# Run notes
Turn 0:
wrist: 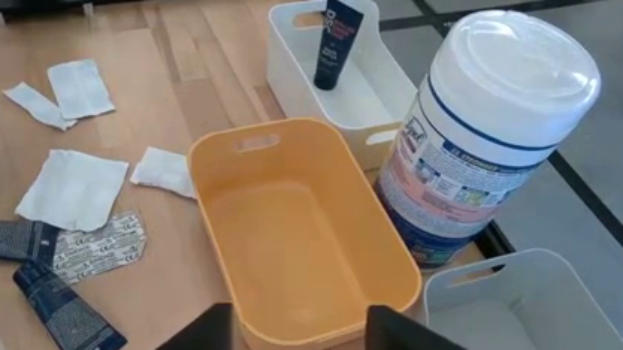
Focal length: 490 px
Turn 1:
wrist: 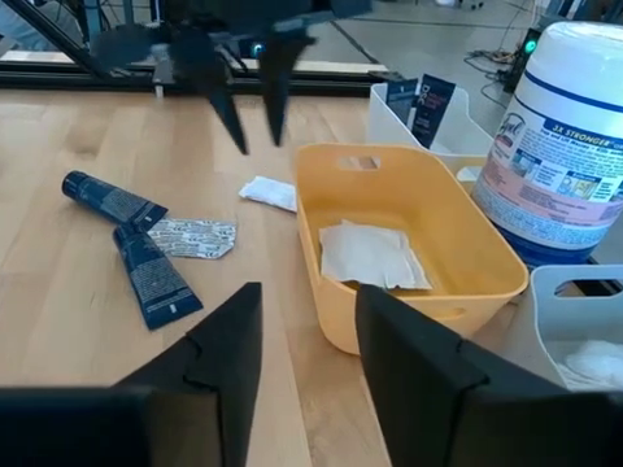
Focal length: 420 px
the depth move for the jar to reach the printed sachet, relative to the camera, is farther
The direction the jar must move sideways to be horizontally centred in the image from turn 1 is left.
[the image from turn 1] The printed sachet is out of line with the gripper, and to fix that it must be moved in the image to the right.
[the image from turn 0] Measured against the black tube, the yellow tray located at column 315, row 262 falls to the right in the image.
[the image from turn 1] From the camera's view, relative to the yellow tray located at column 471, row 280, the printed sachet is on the left.
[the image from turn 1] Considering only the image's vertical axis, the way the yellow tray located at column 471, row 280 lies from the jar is down.
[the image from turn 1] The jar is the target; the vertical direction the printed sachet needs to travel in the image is up.
